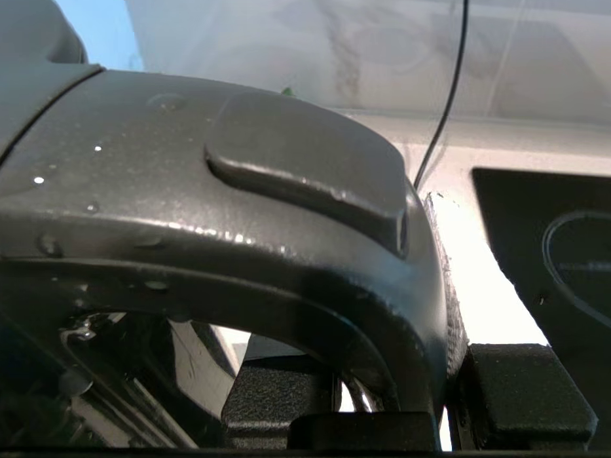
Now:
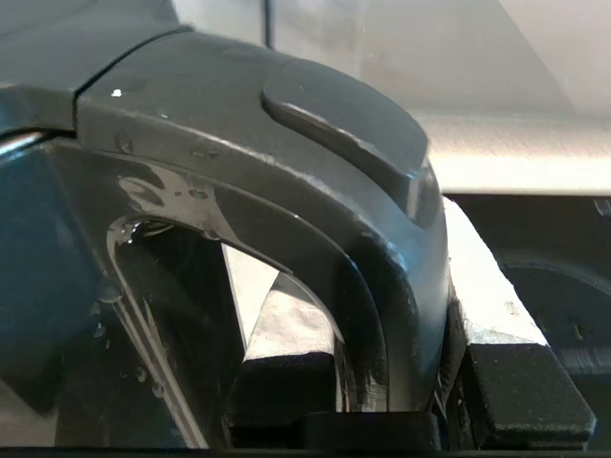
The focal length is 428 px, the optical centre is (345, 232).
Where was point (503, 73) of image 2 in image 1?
[584, 98]
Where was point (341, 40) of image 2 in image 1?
[482, 74]
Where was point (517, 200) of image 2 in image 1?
[592, 180]
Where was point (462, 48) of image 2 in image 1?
[559, 82]
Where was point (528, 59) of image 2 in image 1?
[602, 90]
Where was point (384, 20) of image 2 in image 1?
[512, 63]
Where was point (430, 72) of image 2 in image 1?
[536, 96]
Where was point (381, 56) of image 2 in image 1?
[505, 85]
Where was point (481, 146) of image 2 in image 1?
[565, 146]
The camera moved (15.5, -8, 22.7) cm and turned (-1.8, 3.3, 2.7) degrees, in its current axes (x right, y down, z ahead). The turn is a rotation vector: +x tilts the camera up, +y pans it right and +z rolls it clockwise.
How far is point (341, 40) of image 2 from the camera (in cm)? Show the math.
In image 1: (482, 74)
Lens distortion: small
Corrected for the turn = (482, 74) rotated by (1.8, -3.3, -2.7) degrees = (449, 56)
Shift in x = 449 - 341 = 108 px
Pixels from centre = 449 - 345 = 104 px
Depth = (focal length * move right - pixels from centre * move ahead) / shift = (428 * 15.5 - 104 * 22.7) / 108 = (6634 - 2360.8) / 108 = 4273.2 / 108 = 39.6 cm
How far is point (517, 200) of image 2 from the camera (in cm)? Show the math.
In image 1: (592, 180)
Lens distortion: small
Corrected for the turn = (592, 180) rotated by (1.8, -3.3, -2.7) degrees = (558, 157)
Shift in y = 157 - 200 = -43 px
Pixels from centre = 157 - 232 = -75 px
Depth = (focal length * move down - pixels from centre * move ahead) / shift = (428 * (-8) - (-75) * 22.7) / (-43) = (-3424 - (-1702.5)) / (-43) = -1721.5 / (-43) = 40.0 cm
